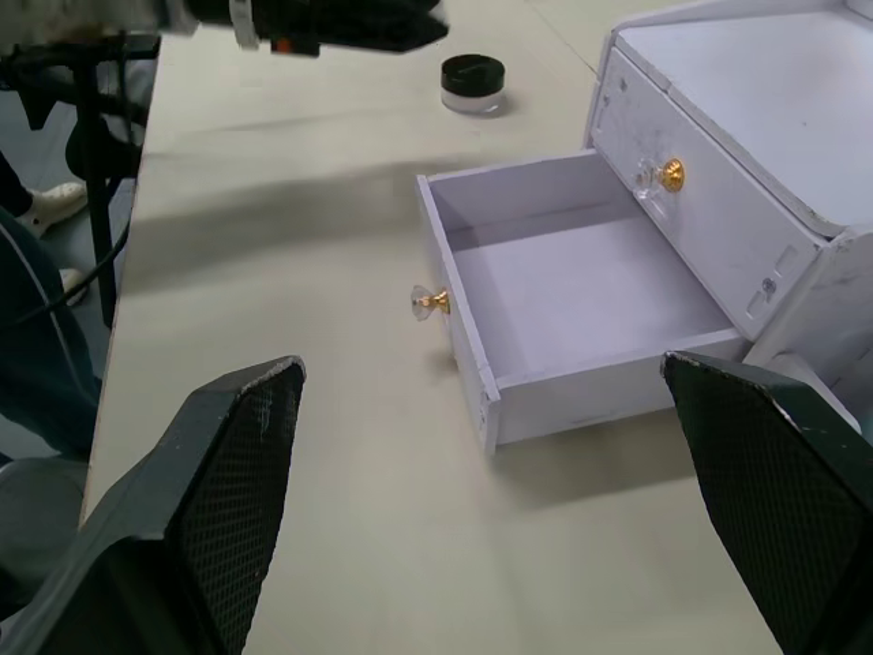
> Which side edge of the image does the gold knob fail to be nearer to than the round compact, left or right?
left
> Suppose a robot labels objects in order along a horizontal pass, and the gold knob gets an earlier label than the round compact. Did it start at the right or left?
right
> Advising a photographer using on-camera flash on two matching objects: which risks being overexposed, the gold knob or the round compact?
the gold knob
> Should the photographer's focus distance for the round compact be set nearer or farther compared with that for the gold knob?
farther
